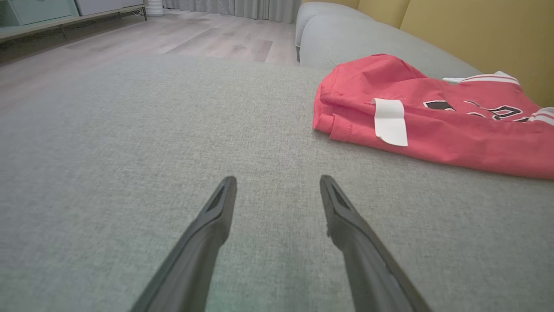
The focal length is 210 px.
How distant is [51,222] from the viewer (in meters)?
0.125

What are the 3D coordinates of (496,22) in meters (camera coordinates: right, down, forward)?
(0.769, -0.500, 0.682)

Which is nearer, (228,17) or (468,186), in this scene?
(468,186)

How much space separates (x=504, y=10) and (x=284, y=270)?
110.9cm

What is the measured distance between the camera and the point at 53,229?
0.122 m

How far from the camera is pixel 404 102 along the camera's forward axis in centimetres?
24.7

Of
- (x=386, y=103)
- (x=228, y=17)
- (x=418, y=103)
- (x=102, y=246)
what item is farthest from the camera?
(x=228, y=17)

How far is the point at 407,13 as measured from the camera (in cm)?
127.8

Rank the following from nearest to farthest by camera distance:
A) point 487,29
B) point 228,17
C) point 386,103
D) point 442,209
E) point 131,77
point 442,209 → point 386,103 → point 131,77 → point 487,29 → point 228,17

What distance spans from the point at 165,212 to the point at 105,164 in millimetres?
71

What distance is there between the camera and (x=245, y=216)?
139 millimetres

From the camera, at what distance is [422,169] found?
7.07 inches

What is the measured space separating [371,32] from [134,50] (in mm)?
1617

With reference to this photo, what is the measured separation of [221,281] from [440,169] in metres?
0.196

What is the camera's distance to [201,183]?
0.503 ft

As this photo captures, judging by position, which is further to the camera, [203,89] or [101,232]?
[203,89]

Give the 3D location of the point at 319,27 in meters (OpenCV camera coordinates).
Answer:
(0.203, -0.667, 1.008)

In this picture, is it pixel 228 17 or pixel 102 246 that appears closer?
pixel 102 246

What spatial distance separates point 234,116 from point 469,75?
720 millimetres

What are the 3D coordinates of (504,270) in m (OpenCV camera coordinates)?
(0.146, 0.068, 0.127)

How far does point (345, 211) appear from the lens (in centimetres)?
8.2

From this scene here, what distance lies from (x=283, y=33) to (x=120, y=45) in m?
1.717

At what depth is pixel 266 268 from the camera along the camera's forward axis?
0.391ft
